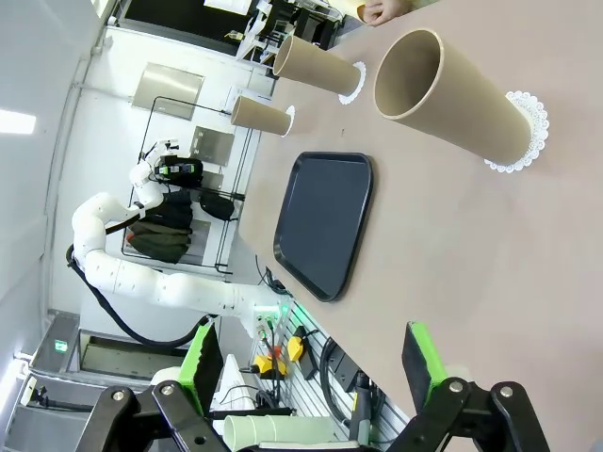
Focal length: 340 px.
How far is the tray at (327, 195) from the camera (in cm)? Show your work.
Actual span ≈ 26.4 cm
Opposite edges: (305, 286), (338, 153)
Span in pixels = √((338 − 305)² + (286 − 153)²) = 137 px
Depth = focal length × actual span ÷ span in pixels = 340 × 26.4 ÷ 137 = 65.5 cm
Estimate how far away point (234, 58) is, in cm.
393.2
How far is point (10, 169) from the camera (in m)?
2.253
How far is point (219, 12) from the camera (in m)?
3.730
